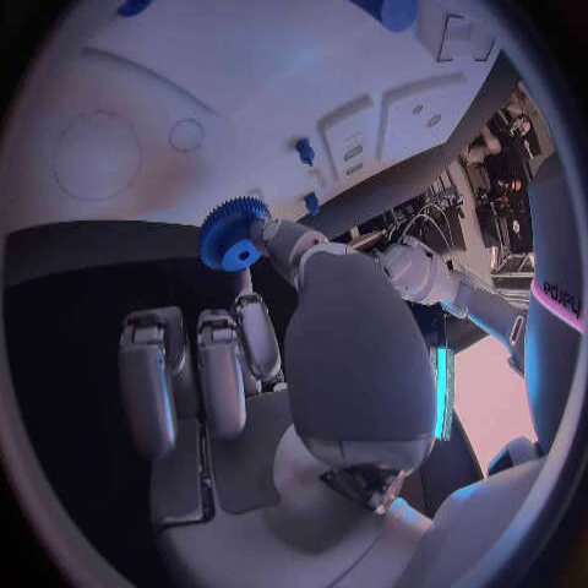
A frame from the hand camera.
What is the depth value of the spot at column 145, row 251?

Depth: 16.5 centimeters.

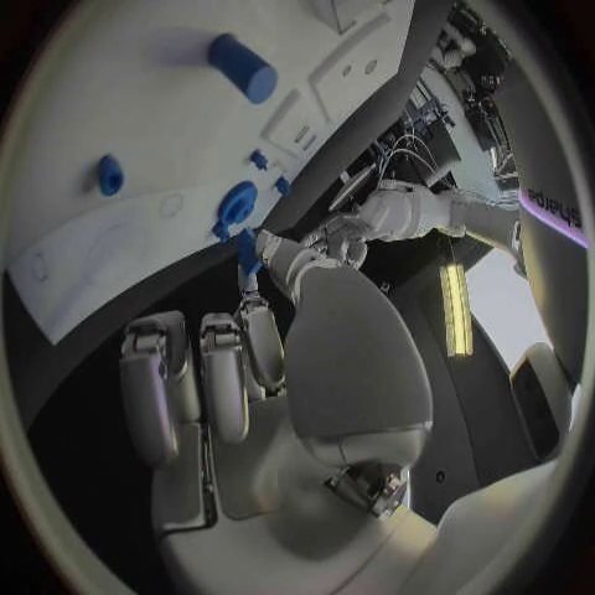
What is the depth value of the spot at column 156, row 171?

Depth: 7.7 centimeters.

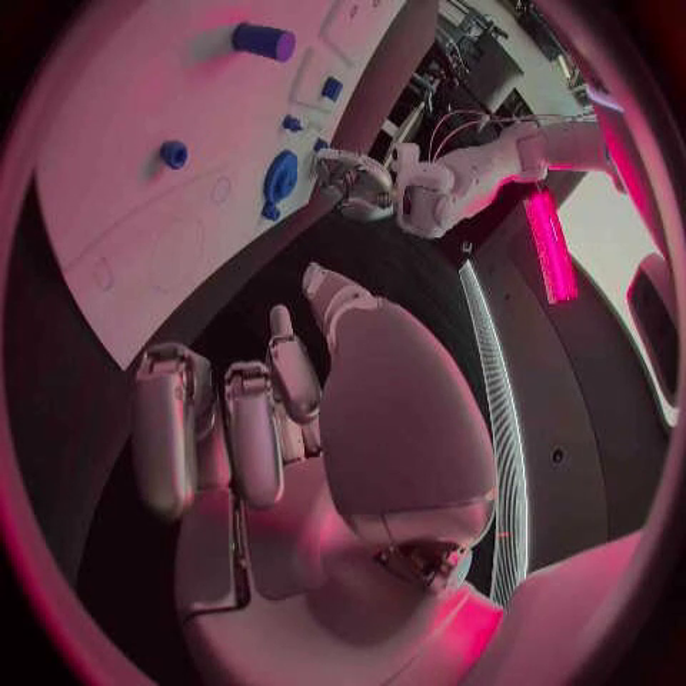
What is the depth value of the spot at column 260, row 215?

Depth: 23.6 centimeters.

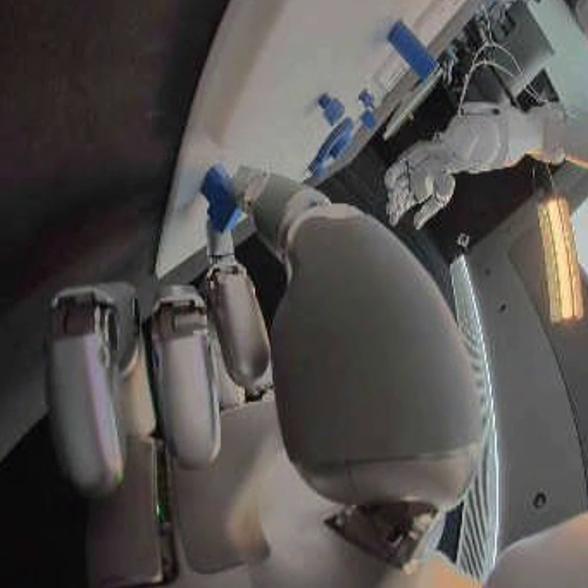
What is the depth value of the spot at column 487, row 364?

Depth: 145.4 centimeters.

